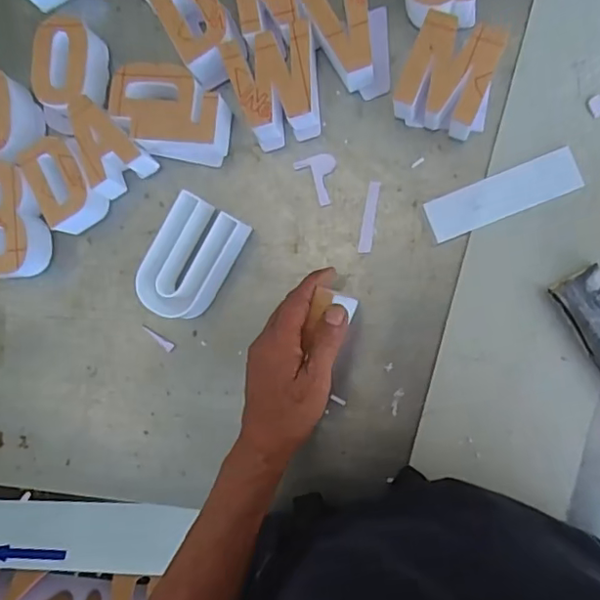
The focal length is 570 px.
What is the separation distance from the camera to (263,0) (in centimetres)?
51.1

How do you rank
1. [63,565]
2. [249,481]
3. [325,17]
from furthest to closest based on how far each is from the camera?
[63,565] → [325,17] → [249,481]

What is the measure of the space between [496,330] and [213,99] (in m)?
0.330

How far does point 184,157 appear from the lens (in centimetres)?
56.7

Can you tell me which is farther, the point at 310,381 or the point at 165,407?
the point at 165,407

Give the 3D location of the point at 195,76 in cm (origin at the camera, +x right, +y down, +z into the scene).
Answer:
(-9.7, -20.8, 53.0)

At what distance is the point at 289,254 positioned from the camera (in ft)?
1.779

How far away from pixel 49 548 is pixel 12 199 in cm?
111.7

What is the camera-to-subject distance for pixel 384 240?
20.79 inches

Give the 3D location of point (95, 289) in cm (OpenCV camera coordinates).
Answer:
(-20.8, -1.0, 57.8)

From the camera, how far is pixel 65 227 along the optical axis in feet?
1.845

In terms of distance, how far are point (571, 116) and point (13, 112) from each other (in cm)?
52.3

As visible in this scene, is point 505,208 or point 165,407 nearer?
point 505,208

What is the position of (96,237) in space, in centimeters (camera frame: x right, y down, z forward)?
(-20.7, -6.3, 57.8)

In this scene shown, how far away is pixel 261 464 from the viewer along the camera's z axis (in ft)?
1.346

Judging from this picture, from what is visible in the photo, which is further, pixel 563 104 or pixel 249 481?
pixel 563 104

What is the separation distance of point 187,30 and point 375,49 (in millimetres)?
176

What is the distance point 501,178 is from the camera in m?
0.511

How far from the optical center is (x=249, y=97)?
19.95 inches

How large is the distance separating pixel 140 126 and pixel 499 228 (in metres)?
0.342

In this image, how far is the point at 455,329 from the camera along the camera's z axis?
514mm

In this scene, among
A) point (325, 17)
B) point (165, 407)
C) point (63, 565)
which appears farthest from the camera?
point (63, 565)

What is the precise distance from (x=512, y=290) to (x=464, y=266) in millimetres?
47
